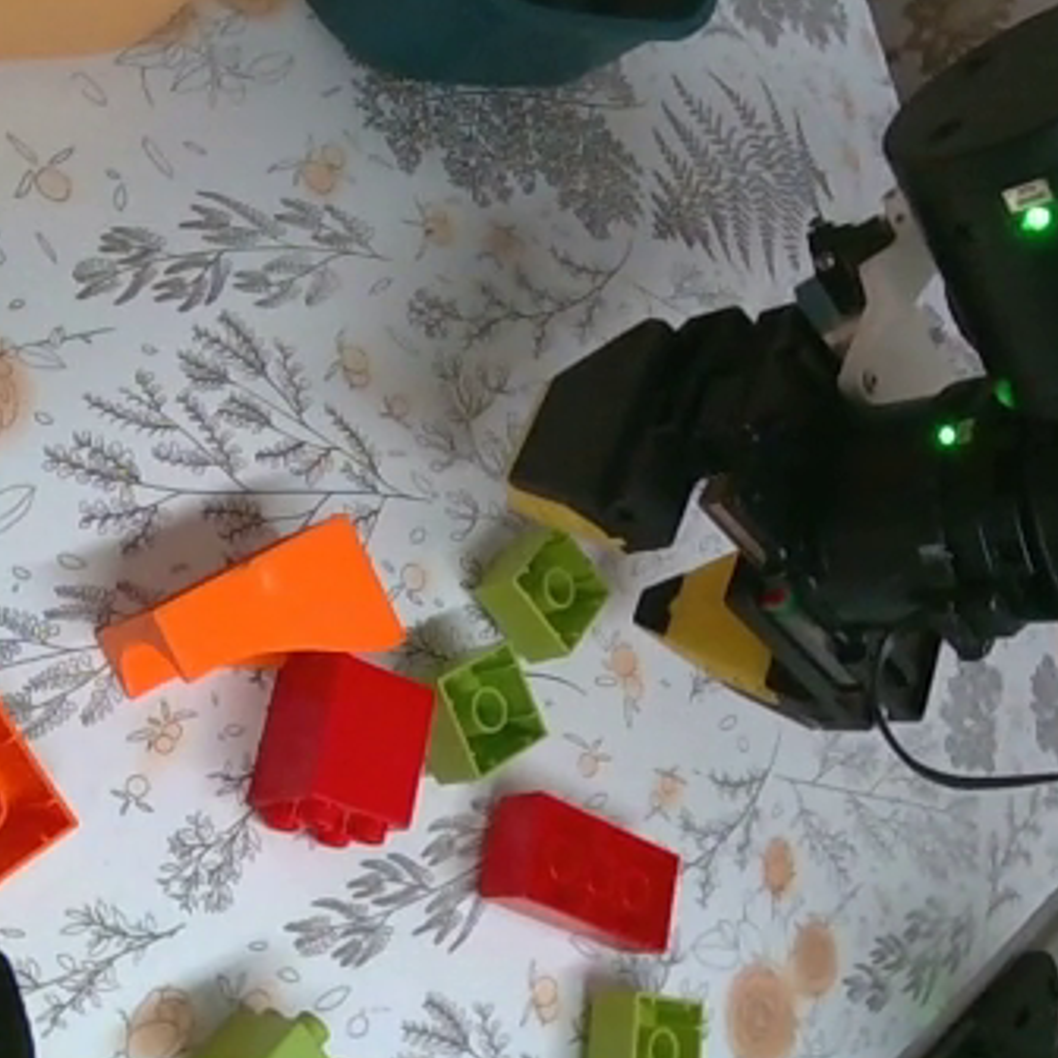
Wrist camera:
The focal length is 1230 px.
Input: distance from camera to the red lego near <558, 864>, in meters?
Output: 0.363m.
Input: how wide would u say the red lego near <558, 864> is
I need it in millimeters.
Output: Around 35mm, I'd say.
